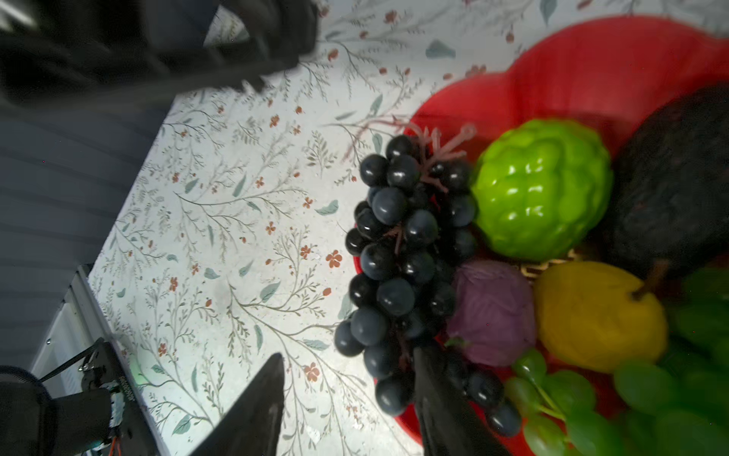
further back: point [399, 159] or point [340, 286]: point [340, 286]
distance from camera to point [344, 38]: 30.8cm
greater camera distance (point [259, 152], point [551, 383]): point [259, 152]
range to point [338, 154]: 27.2cm
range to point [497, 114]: 17.5cm
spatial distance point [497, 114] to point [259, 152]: 27.0cm
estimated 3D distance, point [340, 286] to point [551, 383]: 15.6cm
